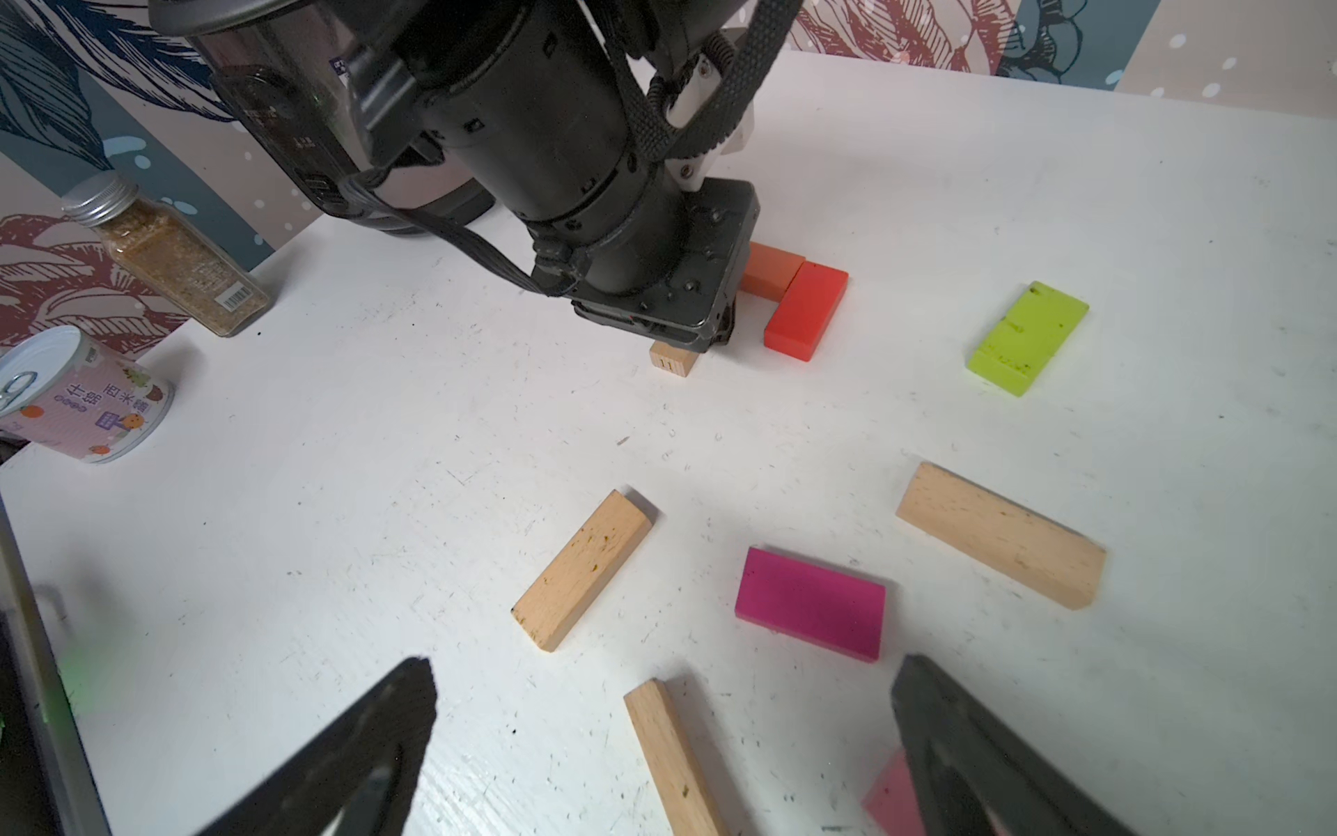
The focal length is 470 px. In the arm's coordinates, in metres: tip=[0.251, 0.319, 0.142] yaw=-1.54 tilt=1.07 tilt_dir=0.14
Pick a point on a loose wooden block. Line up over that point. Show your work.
Loose wooden block: pixel (673, 754)
Spot straight below the gripper: (726, 721)
Error right in the image ≈ -0.018 m
Error up in the image ≈ -0.011 m
Image right, in the arm's axes = (cos(yaw), sin(yaw)) = (cos(-1.54), sin(-1.54)) = (0.031, -1.000)
Image up, in the arm's axes = (-sin(yaw), cos(yaw)) = (1.000, 0.031)
Move = error right · image right + error up · image up = -0.018 · (0.031, -1.000) + (-0.011) · (1.000, 0.031) = (-0.012, 0.018) m
New position = tip + move = (0.251, 0.319) + (-0.012, 0.018) = (0.239, 0.337) m
Length of the move = √((-0.012)² + 0.018²) = 0.022 m
Lined up before moving (within 0.02 m)? 0.022 ≥ 0.02, so no
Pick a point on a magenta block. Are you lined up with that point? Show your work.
Magenta block: pixel (811, 601)
Spot straight below the gripper: (726, 721)
Error right in the image ≈ 0.041 m
Error up in the image ≈ 0.041 m
Image right, in the arm's axes = (cos(yaw), sin(yaw)) = (cos(-1.54), sin(-1.54)) = (0.031, -1.000)
Image up, in the arm's axes = (-sin(yaw), cos(yaw)) = (1.000, 0.031)
Move = error right · image right + error up · image up = 0.041 · (0.031, -1.000) + 0.041 · (1.000, 0.031) = (0.042, -0.040) m
New position = tip + move = (0.251, 0.319) + (0.042, -0.040) = (0.293, 0.279) m
Length of the move = √(0.042² + (-0.040)²) = 0.058 m
Lined up (within 0.02 m)? 0.058 ≥ 0.02, so no
